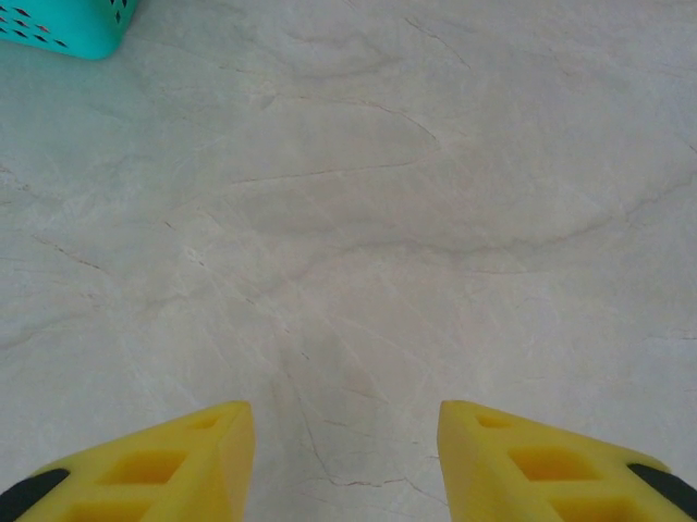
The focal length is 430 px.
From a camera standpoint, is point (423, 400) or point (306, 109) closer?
point (423, 400)

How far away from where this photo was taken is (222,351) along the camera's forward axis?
0.212 metres

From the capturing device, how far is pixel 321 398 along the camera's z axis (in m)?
0.210

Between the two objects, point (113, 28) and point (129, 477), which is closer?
point (129, 477)

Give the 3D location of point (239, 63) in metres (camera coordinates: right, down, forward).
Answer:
(-0.060, -0.116, 0.247)

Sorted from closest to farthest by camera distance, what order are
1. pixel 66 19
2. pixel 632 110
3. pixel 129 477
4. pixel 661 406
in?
pixel 129 477
pixel 66 19
pixel 661 406
pixel 632 110

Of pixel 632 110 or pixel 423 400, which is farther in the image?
pixel 632 110

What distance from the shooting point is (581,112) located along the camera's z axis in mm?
256

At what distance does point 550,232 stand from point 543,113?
75mm

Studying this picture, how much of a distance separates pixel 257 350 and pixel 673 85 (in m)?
0.300

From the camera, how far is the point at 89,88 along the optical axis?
0.778 ft

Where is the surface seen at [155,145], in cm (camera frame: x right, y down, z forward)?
(-10.2, -6.4, 23.3)

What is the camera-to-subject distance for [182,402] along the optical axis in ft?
0.673

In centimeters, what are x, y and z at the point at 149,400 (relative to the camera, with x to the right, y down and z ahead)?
(-9.2, 6.7, 20.4)

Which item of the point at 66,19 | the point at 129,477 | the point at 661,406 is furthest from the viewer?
the point at 661,406

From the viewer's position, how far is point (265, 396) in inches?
8.21

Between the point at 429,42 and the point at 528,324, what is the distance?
177 mm

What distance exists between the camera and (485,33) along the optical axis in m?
0.264

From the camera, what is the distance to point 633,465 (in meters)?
0.062

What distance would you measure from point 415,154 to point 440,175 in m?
0.018

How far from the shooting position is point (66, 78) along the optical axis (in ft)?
0.779

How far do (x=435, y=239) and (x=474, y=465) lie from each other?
0.562 ft
